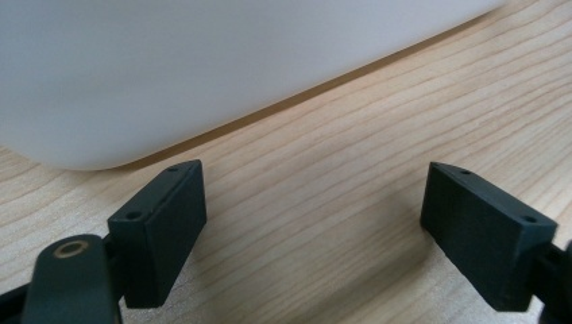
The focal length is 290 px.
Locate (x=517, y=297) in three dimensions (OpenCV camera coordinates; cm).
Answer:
(5.0, 2.9, 6.2)

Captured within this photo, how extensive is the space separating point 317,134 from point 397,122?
35 millimetres

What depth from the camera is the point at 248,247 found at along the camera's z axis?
0.327ft

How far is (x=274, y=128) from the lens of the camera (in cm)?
12.3

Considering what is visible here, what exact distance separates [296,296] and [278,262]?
0.46 inches

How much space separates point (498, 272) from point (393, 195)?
48 mm

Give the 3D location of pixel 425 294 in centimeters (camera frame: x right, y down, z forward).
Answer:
(4.5, 4.2, 9.3)

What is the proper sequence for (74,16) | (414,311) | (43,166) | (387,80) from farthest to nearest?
(387,80) → (43,166) → (414,311) → (74,16)

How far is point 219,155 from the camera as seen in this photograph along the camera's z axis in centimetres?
11.7

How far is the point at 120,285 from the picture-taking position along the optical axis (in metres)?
0.06

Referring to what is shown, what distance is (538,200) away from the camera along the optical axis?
0.11m

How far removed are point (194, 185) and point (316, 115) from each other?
63mm

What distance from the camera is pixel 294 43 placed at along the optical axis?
0.10m

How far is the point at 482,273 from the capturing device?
69mm

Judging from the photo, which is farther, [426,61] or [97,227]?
[426,61]

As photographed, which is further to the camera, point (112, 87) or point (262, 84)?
point (262, 84)

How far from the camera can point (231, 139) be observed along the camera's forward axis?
120 millimetres
